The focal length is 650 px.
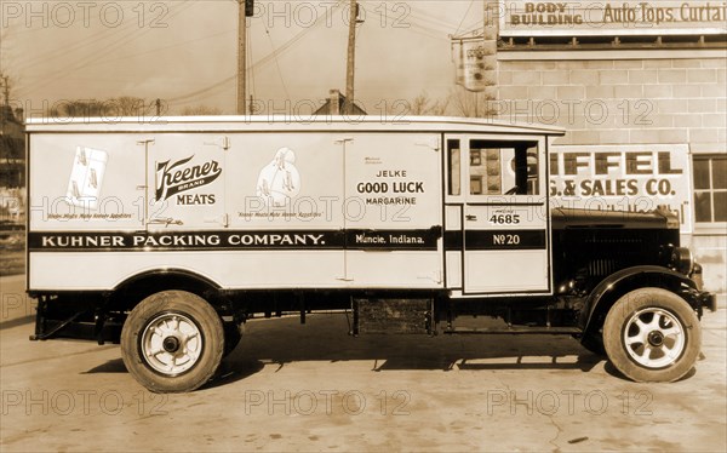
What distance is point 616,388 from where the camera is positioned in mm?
6508

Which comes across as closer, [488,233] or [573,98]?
[488,233]

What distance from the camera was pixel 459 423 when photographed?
543cm

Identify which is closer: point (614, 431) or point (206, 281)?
point (614, 431)

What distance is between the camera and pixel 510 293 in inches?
266

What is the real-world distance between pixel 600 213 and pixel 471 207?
5.77ft

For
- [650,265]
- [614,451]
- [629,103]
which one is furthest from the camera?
[629,103]

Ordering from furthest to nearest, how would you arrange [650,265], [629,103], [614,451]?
[629,103] > [650,265] > [614,451]

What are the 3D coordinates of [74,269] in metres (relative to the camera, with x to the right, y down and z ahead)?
(-2.85, 0.42, 6.45)

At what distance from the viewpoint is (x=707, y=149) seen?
12.3 meters

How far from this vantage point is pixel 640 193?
12.3 m

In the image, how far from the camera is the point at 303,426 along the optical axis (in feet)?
17.7

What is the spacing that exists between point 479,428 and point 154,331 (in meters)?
3.33

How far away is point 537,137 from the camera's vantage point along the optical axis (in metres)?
6.90

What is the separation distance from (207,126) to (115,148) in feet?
3.08

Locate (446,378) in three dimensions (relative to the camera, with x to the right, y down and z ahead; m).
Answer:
(0.88, 1.61, 6.94)

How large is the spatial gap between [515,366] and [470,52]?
334 inches

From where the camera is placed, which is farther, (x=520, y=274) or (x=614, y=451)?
(x=520, y=274)

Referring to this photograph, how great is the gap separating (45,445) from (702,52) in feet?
41.0

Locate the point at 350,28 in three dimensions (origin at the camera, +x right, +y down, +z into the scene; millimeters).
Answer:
(-420, -6539, 21594)

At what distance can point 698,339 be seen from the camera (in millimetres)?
6641

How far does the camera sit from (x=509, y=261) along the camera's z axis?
266 inches

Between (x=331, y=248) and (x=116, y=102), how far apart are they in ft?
31.3
